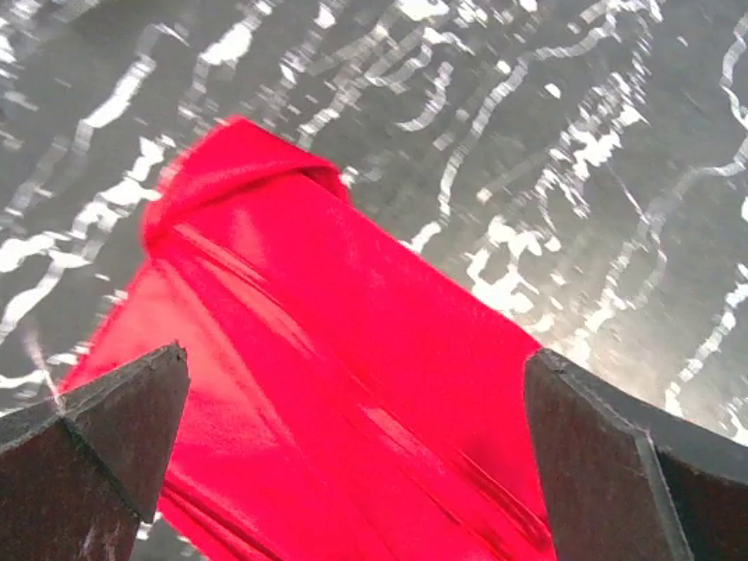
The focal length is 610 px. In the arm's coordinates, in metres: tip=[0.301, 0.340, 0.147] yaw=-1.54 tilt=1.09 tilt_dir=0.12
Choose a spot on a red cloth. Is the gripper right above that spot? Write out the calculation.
Red cloth: at (353, 493)
Spot straight below the gripper: (409, 386)
Offset right in the image ≈ -0.026 m
Offset up in the image ≈ -0.045 m
Image right, in the arm's axes = (cos(yaw), sin(yaw)) = (cos(-1.54), sin(-1.54)) = (0.031, -1.000)
Image up, in the arm's axes = (-sin(yaw), cos(yaw)) = (1.000, 0.031)
Move = offset right · image right + offset up · image up = -0.026 · (0.031, -1.000) + (-0.045) · (1.000, 0.031) = (-0.046, 0.025) m
Goal = tip + move = (0.301, 0.340) + (-0.046, 0.025) = (0.255, 0.365) m
Distance to move = √((-0.046)² + 0.025²) = 0.052 m
Lined up (within 0.02 m)? 0.052 ≥ 0.02, so no
